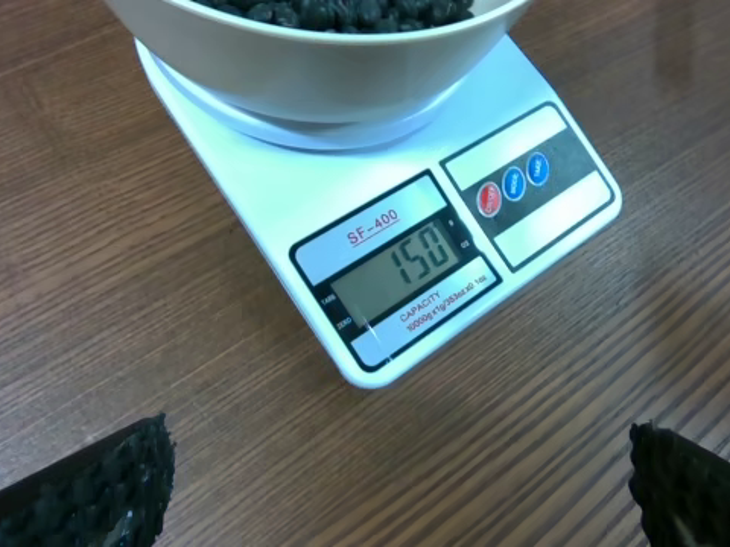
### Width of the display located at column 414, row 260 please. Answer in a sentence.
For the display located at column 414, row 260, the width is 2.1 centimeters.

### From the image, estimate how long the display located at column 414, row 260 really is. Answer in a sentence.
The real-world length of the display located at column 414, row 260 comes to approximately 5.1 centimeters.

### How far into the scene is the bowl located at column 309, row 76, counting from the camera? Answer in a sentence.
From where the picture was taken, the bowl located at column 309, row 76 is about 13.2 centimeters away.

